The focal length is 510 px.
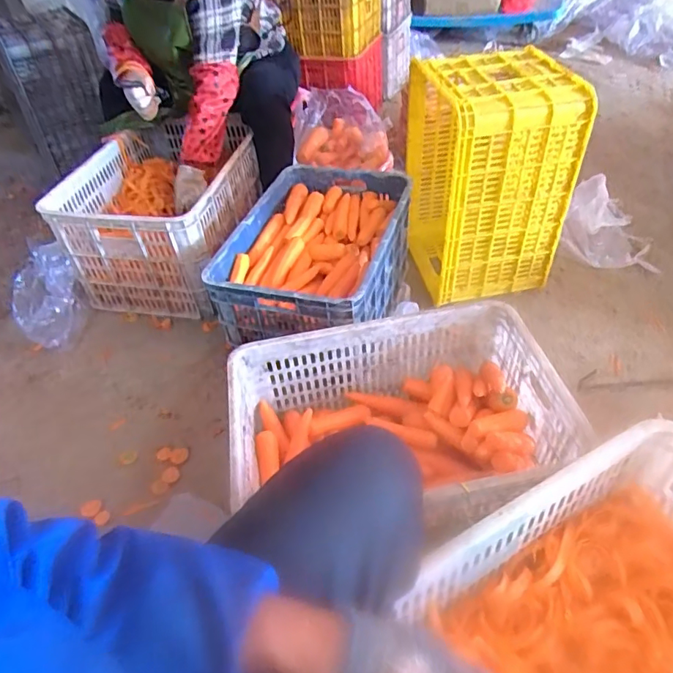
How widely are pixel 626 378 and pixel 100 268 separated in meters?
1.328

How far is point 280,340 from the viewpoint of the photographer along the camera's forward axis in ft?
3.025

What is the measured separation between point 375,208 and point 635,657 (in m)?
1.064

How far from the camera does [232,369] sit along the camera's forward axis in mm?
878

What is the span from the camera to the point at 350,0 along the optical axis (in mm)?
1803

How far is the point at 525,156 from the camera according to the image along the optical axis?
1.085m

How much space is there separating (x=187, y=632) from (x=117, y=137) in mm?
1554

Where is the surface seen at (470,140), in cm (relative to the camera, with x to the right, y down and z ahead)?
(27.2, -39.8, 103.0)

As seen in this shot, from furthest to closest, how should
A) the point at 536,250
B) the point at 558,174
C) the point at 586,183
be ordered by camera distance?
the point at 586,183, the point at 536,250, the point at 558,174

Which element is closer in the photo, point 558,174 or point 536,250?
point 558,174

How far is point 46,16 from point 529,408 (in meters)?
2.143

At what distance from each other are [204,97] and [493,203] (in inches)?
32.32

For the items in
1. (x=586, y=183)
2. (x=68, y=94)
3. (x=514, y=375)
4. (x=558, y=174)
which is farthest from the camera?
(x=68, y=94)

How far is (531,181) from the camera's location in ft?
3.735

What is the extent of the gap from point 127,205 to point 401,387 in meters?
1.026

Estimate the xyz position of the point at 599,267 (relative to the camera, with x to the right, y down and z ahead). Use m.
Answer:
(0.756, -0.198, 1.459)

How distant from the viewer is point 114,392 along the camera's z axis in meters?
1.278

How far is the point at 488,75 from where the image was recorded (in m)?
1.150

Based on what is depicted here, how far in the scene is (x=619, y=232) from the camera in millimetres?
1517

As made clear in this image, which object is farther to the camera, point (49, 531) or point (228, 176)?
point (228, 176)

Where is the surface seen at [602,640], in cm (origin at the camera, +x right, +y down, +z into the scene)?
(32.7, 37.4, 62.7)

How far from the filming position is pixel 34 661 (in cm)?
23.5
